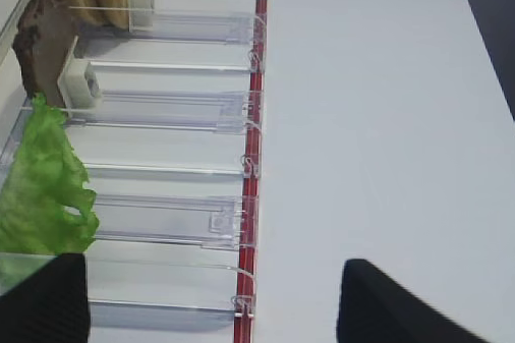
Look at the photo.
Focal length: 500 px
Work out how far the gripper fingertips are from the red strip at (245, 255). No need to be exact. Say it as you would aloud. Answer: Two hundred two millimetres
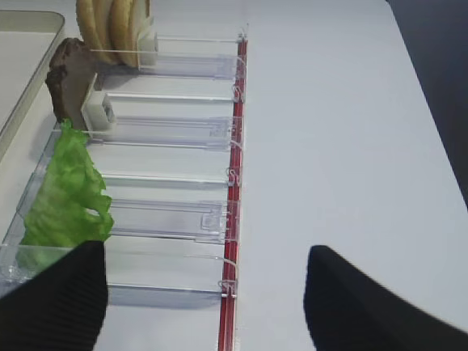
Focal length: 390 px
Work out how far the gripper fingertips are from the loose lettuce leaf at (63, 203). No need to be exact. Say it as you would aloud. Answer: One hundred ninety-two millimetres
